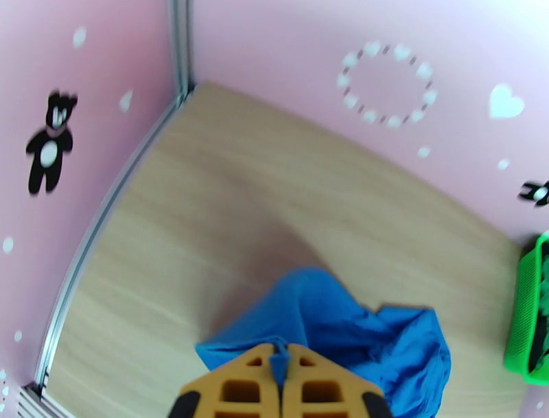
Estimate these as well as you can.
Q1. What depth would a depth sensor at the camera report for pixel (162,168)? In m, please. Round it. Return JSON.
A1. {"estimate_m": 0.46}

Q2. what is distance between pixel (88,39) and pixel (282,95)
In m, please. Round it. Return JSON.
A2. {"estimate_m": 0.37}

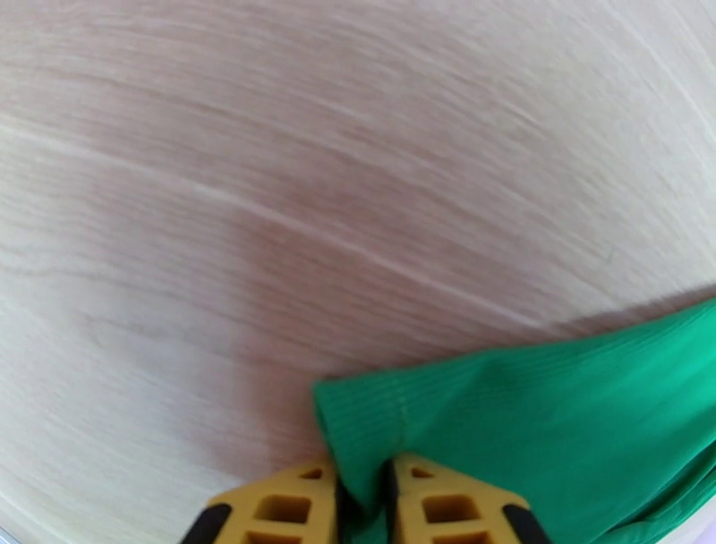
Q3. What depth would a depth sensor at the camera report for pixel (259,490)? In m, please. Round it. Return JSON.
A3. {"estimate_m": 0.07}

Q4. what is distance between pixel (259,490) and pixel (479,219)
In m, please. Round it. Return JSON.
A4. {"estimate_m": 0.07}

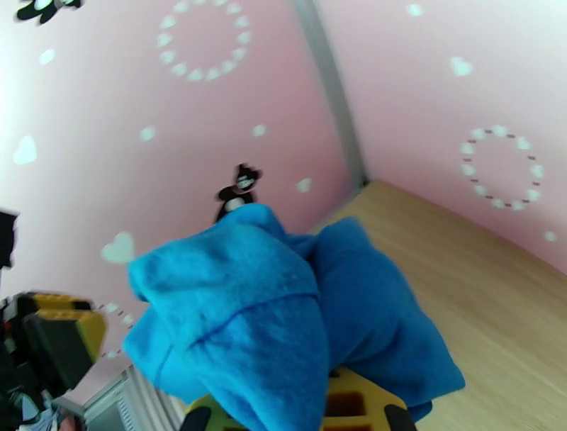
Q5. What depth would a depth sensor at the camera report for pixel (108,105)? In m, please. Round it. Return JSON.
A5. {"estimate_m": 0.38}

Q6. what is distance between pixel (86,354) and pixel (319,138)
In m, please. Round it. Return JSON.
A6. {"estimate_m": 0.61}

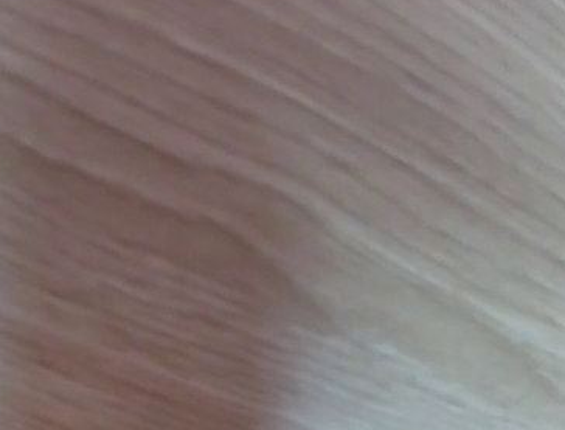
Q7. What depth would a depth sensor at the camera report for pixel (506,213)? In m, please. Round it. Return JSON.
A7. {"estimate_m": 0.09}

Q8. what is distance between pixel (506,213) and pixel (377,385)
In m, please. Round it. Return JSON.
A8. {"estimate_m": 0.03}

